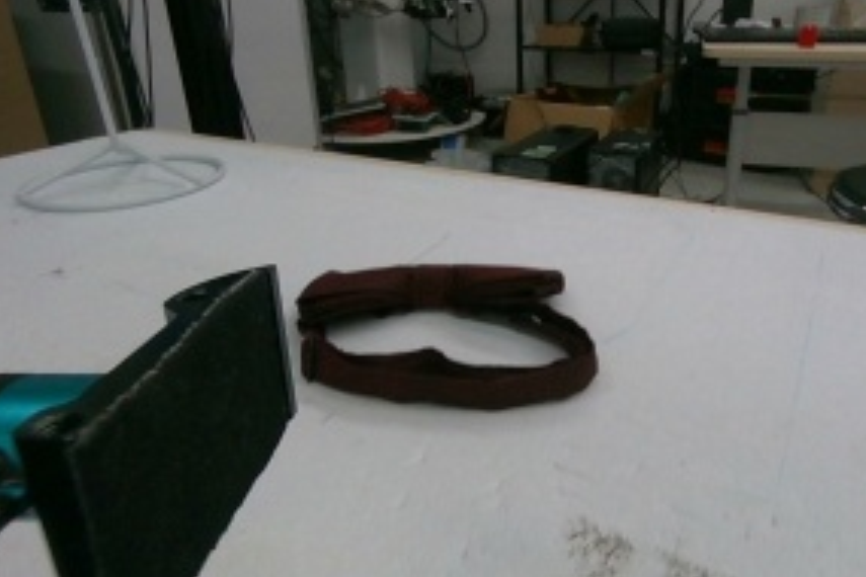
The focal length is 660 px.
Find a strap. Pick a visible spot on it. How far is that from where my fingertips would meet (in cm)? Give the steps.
Where the fingertips would meet: pixel (583, 301), depth ~ 11.2 cm
Strap: pixel (493, 293), depth ~ 28.5 cm
Forward = object depth - fingertip depth = 28.5 - 11.2 = 17.3 cm
Right of the fingertips ~ -2.5 cm
Down from the fingertips ~ 0.6 cm
Total distance = sqrt(forward**2 + right**2 + down**2) = sqrt(17.3**2 + (-2.5)**2 + 0.6**2) = 17.5 cm
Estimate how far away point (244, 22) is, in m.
2.25
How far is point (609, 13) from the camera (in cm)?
326.2
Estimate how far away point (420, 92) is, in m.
3.24
